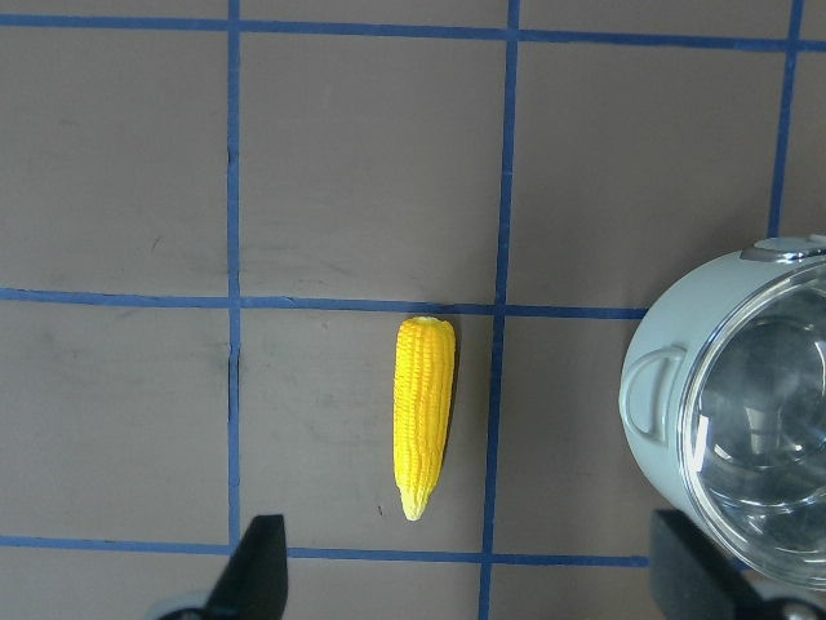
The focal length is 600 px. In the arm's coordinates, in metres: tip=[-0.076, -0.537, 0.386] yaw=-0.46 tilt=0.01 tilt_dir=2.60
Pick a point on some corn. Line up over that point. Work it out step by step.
Corn: pixel (426, 345)
Going straight down, the gripper lands at: (434, 337)
Error right in the image ≈ -0.007 m
Error up in the image ≈ -0.007 m
Image right, in the arm's axes = (cos(yaw), sin(yaw)) = (cos(-0.46), sin(-0.46)) = (0.896, -0.444)
Image up, in the arm's axes = (-sin(yaw), cos(yaw)) = (0.444, 0.896)
Move = error right · image right + error up · image up = -0.007 · (0.896, -0.444) + (-0.007) · (0.444, 0.896) = (-0.009, -0.003) m
New position = tip + move = (-0.076, -0.537) + (-0.009, -0.003) = (-0.085, -0.540) m
Distance to move = √((-0.009)² + (-0.003)²) = 0.009 m
Lined up before the move (within 0.02 m)? 0.009 < 0.02, so yes
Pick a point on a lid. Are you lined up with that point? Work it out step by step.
Lid: pixel (753, 413)
Going straight down, the gripper lands at: (434, 337)
Error right in the image ≈ 0.269 m
Error up in the image ≈ -0.067 m
Image right, in the arm's axes = (cos(yaw), sin(yaw)) = (cos(-0.46), sin(-0.46)) = (0.896, -0.444)
Image up, in the arm's axes = (-sin(yaw), cos(yaw)) = (0.444, 0.896)
Move = error right · image right + error up · image up = 0.269 · (0.896, -0.444) + (-0.067) · (0.444, 0.896) = (0.211, -0.179) m
New position = tip + move = (-0.076, -0.537) + (0.211, -0.179) = (0.135, -0.716) m
Distance to move = √(0.211² + (-0.179)²) = 0.277 m
Lined up (within 0.02 m)? 0.277 ≥ 0.02, so no
